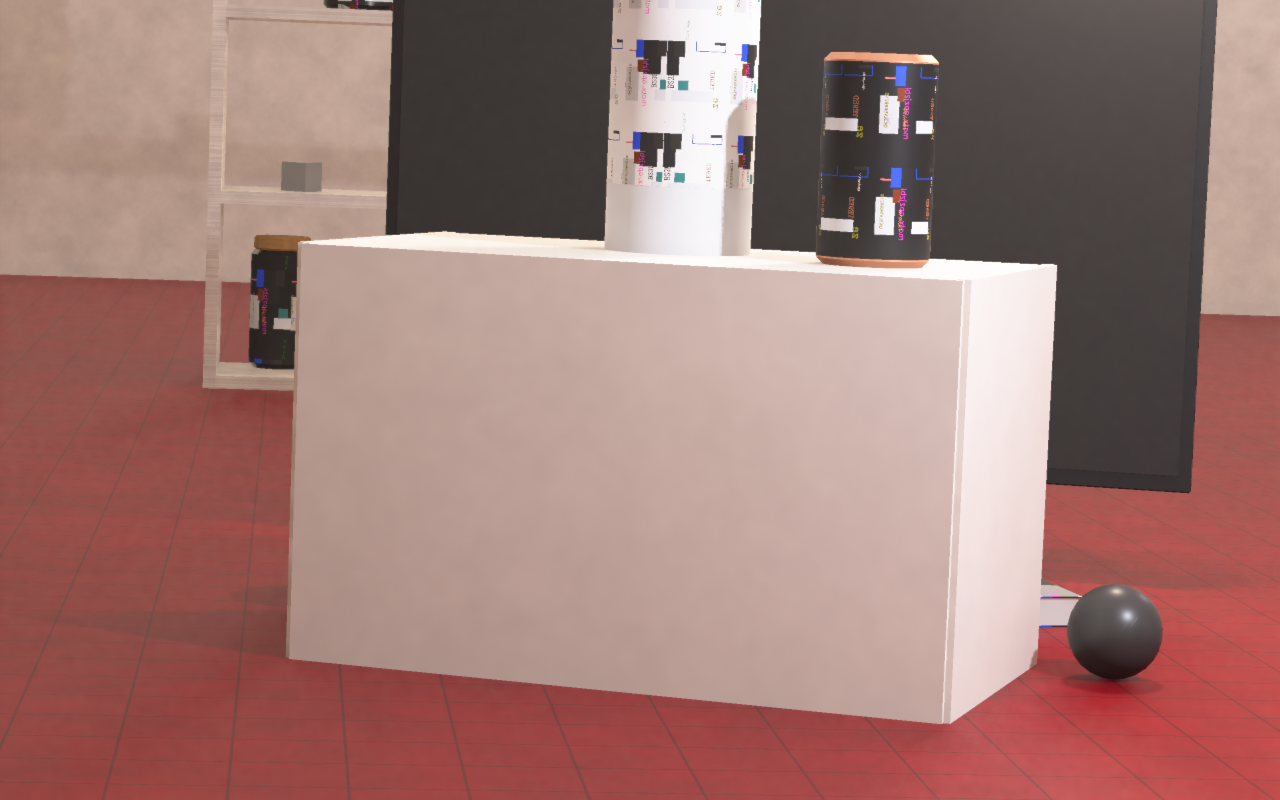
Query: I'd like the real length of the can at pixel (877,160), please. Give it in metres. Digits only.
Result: 0.12
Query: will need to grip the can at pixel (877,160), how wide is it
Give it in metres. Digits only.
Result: 0.06
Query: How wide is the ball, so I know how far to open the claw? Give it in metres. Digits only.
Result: 0.06
